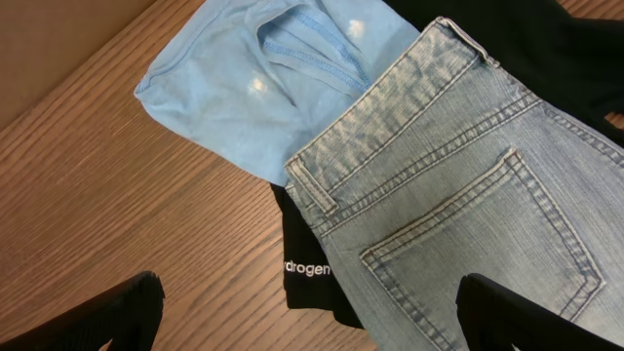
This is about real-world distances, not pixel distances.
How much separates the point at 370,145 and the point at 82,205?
27.8 centimetres

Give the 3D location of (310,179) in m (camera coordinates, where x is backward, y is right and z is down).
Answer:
(-0.240, 0.001, 0.004)

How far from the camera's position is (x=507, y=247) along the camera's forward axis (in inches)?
8.61

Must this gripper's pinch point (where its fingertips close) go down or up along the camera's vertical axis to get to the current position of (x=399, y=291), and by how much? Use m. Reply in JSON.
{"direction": "down", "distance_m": 0.052}

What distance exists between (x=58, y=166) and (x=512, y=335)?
0.380 metres

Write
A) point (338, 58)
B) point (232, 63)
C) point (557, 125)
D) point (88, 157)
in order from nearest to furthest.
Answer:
1. point (557, 125)
2. point (338, 58)
3. point (232, 63)
4. point (88, 157)

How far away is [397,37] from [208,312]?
0.920 feet

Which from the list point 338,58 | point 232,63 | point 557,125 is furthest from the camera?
point 232,63

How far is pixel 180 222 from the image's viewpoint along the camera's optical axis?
11.46 inches

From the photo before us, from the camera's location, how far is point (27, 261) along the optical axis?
11.97 inches

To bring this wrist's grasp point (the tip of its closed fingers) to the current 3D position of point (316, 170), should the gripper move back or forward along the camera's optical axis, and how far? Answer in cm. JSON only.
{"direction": "forward", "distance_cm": 14.5}

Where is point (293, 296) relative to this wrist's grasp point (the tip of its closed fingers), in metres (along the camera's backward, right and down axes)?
(-0.172, -0.013, 0.069)

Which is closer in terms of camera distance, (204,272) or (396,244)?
(396,244)

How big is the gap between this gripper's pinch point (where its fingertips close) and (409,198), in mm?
155

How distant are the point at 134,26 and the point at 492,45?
1.079 feet

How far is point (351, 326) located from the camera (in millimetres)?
261

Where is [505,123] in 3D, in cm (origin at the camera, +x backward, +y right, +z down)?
(-21.6, 13.5, -3.5)

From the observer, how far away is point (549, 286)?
216mm

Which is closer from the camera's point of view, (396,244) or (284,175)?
(396,244)

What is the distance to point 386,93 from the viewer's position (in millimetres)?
229

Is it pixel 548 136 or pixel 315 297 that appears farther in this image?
pixel 315 297

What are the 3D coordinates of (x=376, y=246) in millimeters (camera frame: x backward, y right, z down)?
(-237, 51, 54)

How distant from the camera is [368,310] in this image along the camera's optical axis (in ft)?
0.786

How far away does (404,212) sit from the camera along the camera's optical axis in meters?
0.231

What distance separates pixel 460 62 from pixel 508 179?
3.44 inches

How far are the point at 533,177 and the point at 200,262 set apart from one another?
273mm

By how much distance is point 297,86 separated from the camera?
0.833 feet
